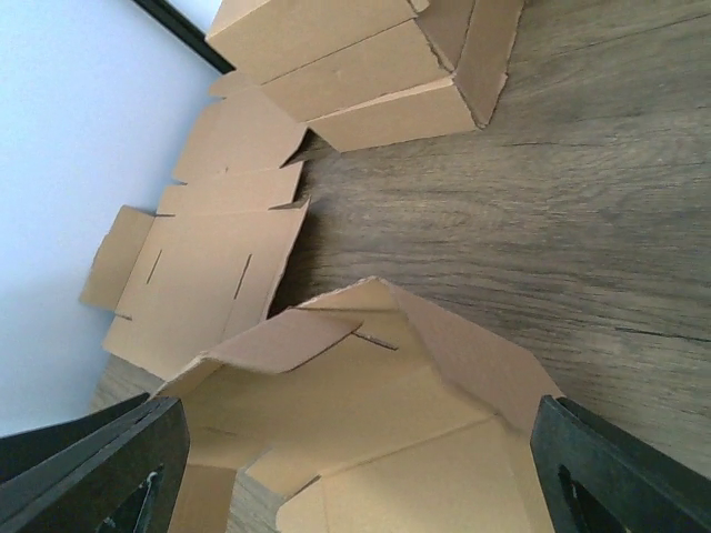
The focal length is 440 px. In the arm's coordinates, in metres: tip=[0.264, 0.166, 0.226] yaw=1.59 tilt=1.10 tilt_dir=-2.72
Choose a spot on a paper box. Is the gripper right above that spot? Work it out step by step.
Paper box: pixel (367, 389)
Where the gripper would land: (593, 480)
Offset right in the picture ≈ -0.098 m
Offset up in the picture ≈ 0.050 m
Picture right, in the arm's axes = (cos(yaw), sin(yaw)) = (cos(1.59), sin(1.59)) = (-0.019, 1.000)
Picture up, in the arm's axes = (-sin(yaw), cos(yaw)) = (-1.000, -0.019)
Move = offset right · picture right + offset up · picture up = -0.098 · (-0.019, 1.000) + 0.050 · (-1.000, -0.019) = (-0.048, -0.099) m
Target = tip + move = (0.264, 0.166) + (-0.048, -0.099) = (0.216, 0.067) m
Length of the move = √((-0.048)² + (-0.099)²) = 0.110 m
Lined up (within 0.02 m)? 0.110 ≥ 0.02, so no
